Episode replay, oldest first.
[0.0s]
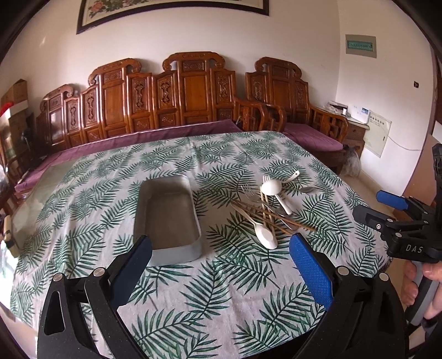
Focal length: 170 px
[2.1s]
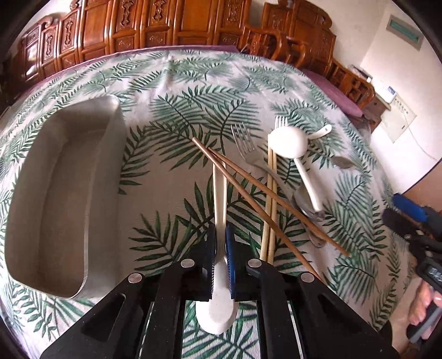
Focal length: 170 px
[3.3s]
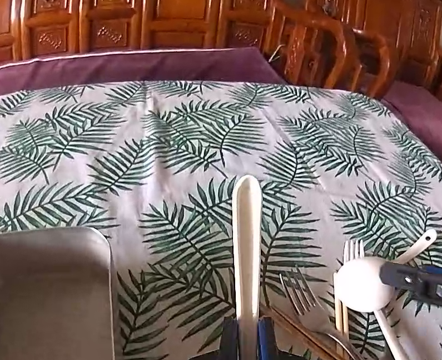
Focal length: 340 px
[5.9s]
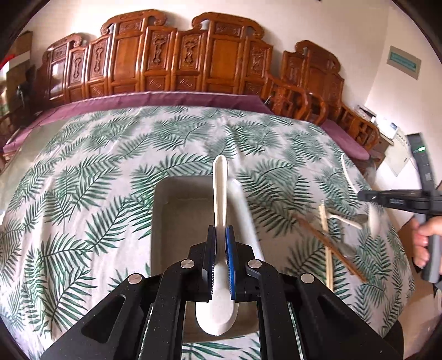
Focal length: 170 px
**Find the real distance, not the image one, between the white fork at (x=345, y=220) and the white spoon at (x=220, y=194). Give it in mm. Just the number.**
330

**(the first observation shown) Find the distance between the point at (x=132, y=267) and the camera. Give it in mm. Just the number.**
83

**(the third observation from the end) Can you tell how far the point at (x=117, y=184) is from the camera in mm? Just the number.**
148

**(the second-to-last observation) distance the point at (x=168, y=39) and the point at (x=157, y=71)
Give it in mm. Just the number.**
273

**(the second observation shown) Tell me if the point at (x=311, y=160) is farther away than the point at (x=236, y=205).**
yes

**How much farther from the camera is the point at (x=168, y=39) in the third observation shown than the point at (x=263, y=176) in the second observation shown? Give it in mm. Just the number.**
948

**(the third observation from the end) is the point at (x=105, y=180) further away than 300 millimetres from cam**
no

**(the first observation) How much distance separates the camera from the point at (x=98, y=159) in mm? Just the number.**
606

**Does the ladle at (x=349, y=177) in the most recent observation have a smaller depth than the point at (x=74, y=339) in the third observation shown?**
no

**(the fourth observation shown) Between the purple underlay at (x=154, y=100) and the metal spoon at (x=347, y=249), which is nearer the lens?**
metal spoon

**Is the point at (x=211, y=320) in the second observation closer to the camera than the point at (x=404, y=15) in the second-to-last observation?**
yes

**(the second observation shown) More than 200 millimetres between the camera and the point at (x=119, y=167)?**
no

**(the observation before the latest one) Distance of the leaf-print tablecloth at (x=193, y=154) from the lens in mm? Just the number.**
423

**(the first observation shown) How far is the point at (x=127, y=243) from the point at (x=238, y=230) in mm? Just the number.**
237

